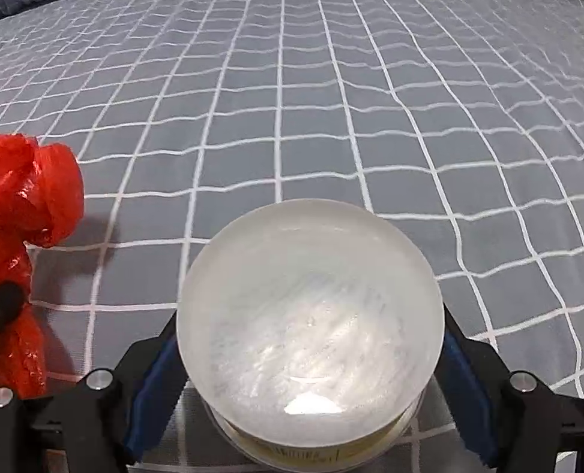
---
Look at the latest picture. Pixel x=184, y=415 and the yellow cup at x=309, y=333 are 4 inches apart.
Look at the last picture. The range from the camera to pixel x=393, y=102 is 10 inches.
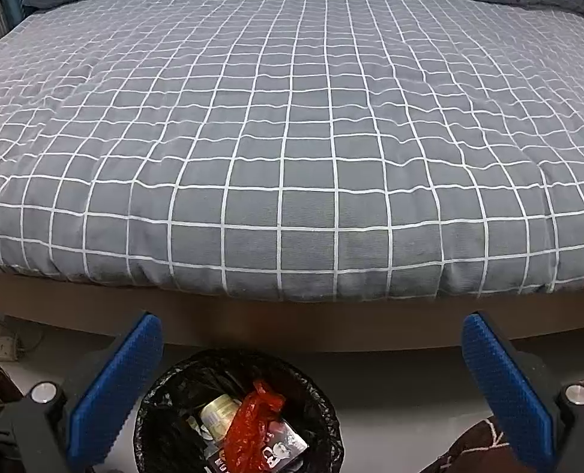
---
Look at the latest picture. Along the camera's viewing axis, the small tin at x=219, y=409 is 22 inches out.
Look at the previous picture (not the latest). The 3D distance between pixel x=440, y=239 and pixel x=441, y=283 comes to 1 inch.
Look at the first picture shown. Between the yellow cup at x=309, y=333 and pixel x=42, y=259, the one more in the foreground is the yellow cup at x=309, y=333.
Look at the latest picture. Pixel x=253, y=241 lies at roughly 12 inches from the camera.
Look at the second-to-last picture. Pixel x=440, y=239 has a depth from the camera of 7 inches.
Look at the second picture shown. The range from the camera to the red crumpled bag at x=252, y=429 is 20 inches.
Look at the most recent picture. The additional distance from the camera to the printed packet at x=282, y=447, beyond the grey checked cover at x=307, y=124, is 5 inches.
